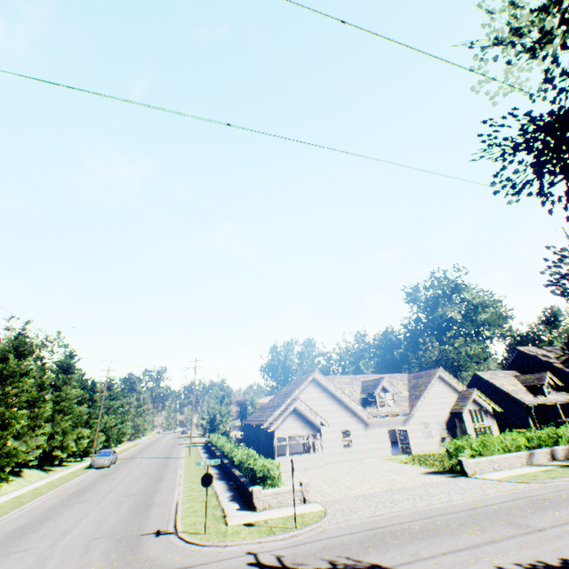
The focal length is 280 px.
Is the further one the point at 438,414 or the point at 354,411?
the point at 438,414

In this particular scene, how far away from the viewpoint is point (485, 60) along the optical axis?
7.77m

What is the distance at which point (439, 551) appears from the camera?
876 cm

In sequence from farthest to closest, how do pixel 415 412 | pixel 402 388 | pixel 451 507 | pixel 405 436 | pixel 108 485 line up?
pixel 402 388 > pixel 415 412 > pixel 405 436 > pixel 108 485 > pixel 451 507

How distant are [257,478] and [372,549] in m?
8.01

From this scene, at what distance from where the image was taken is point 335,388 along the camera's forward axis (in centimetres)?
2712

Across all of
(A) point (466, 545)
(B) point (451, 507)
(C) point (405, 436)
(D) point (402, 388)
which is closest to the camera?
(A) point (466, 545)

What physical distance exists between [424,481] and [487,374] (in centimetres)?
3019

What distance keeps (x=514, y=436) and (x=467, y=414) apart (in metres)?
10.2

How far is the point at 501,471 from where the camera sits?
17516mm

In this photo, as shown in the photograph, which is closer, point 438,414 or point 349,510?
point 349,510

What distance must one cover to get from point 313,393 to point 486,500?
50.1ft

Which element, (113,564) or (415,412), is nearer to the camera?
(113,564)

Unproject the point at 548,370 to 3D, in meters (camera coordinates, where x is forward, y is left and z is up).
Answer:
(40.31, -37.48, -12.16)

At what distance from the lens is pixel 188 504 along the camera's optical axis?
15109mm

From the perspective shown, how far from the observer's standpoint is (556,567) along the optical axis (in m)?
7.57

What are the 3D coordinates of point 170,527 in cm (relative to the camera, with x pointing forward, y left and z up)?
(1235, 496, -1056)

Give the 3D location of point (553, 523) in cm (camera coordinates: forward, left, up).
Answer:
(1020, -964, -855)

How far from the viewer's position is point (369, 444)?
26266 mm

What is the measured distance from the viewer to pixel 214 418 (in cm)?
4881

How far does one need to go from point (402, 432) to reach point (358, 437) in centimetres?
449

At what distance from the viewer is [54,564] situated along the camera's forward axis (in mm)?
9578

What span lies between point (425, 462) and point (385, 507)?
11.8m
